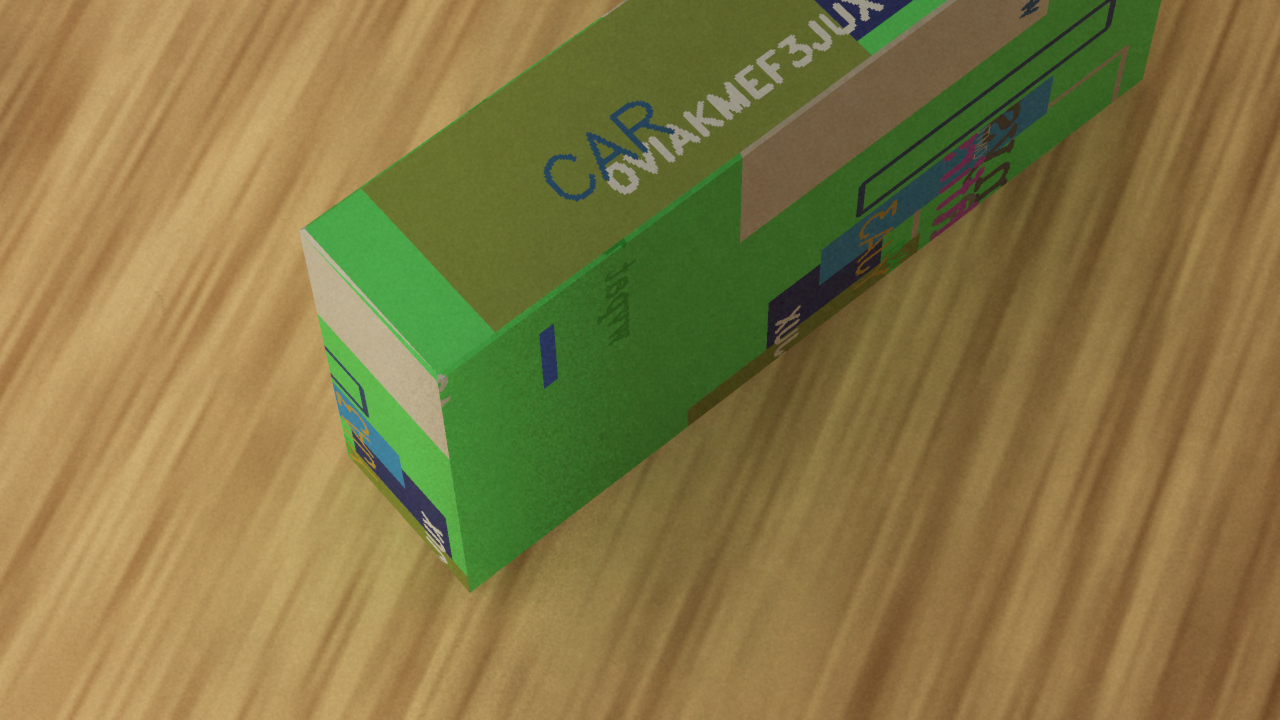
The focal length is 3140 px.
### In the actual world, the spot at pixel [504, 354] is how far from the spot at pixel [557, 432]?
1.8 inches

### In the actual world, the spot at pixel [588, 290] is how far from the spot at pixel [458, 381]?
1.2 inches

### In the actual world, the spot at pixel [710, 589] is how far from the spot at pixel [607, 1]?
5.8 inches

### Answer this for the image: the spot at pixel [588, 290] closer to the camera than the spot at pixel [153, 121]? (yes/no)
yes

